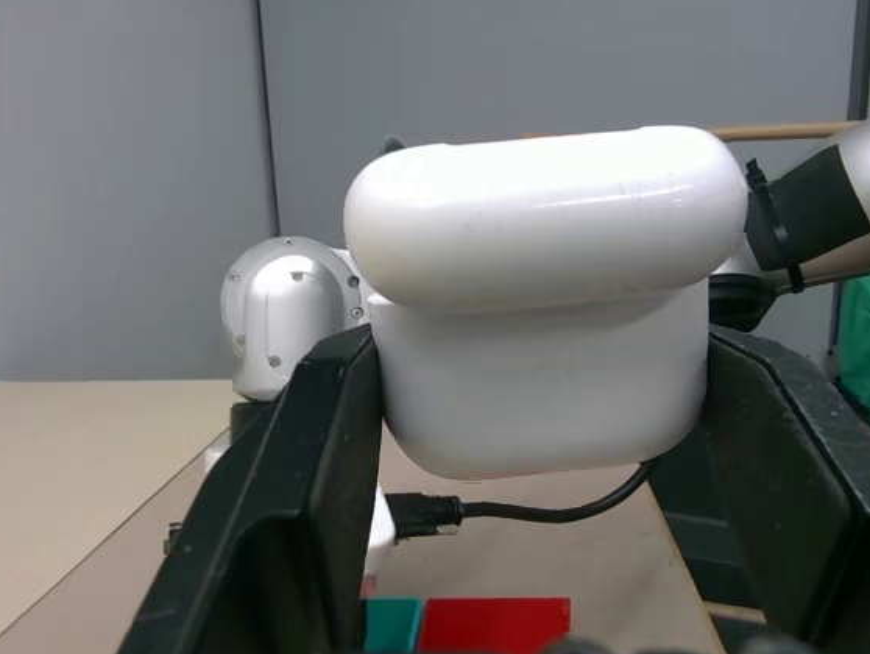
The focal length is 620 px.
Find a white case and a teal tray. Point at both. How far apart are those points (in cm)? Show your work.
White case: pixel (543, 300), depth ≈ 8.1 cm
Teal tray: pixel (393, 620), depth ≈ 29.5 cm
Offset in the image plane ≈ 15.9 cm
Depth offset = 29.5 − 8.1 = 21.4 cm
Straight-line distance = √(offset in the image plane² + depth offset²) = √(15.9² + 21.4²) = 26.7 cm
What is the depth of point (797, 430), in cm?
6.7
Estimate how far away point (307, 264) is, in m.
0.295
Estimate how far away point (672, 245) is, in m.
0.074
